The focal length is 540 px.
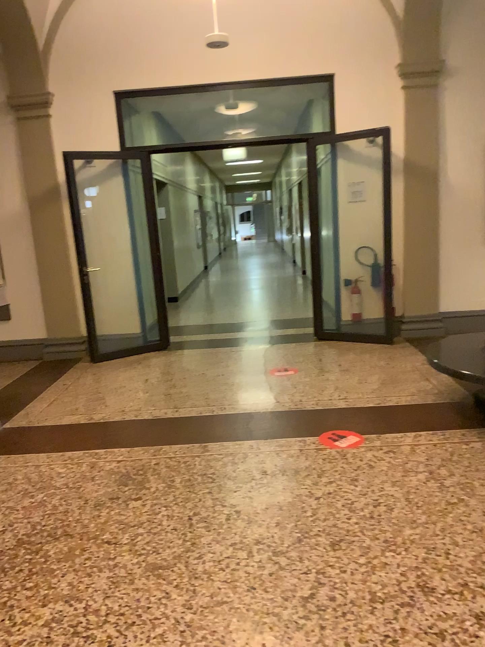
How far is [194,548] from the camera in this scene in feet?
8.11

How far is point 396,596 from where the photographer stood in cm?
208

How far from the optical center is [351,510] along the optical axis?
2.70m

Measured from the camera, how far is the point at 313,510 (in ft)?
8.95

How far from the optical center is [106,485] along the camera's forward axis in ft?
10.3

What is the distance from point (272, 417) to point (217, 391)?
0.79 m

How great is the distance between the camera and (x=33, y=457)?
3.58m

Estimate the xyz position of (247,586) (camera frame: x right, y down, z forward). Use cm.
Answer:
(3, 110, 219)

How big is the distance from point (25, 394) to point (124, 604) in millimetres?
3249

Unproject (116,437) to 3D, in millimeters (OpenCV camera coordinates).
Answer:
(-895, 864, 3834)

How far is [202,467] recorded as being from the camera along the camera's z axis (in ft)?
10.8

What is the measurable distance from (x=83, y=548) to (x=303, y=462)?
53.7 inches

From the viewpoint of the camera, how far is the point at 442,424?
3.66m

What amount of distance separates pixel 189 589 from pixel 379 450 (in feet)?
5.27

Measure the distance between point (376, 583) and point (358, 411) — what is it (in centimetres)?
190

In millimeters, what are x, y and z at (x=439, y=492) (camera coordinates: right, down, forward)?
(1037, 923, 2805)

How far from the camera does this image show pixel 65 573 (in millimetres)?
2346
